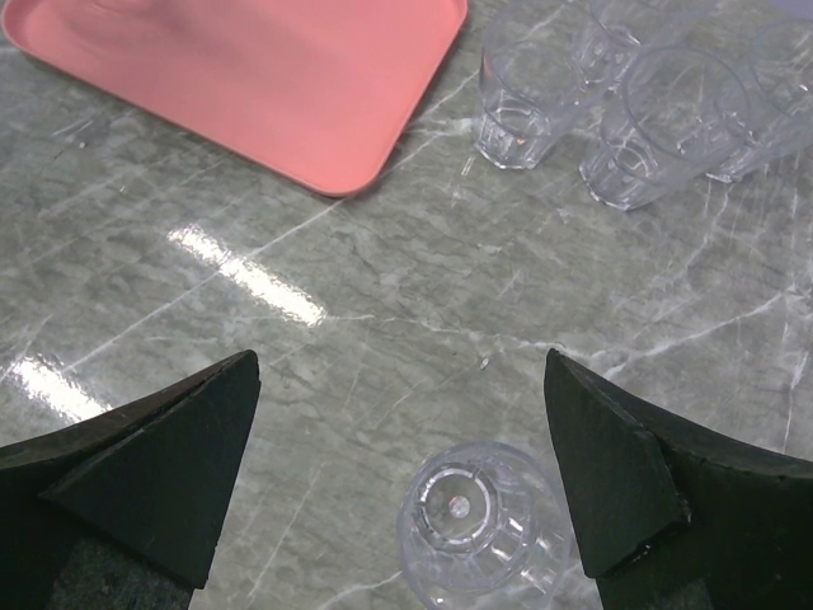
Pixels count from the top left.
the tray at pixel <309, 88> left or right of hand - left
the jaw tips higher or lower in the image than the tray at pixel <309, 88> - lower
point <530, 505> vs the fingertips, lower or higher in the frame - lower
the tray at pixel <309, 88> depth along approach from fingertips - 29.0 centimetres
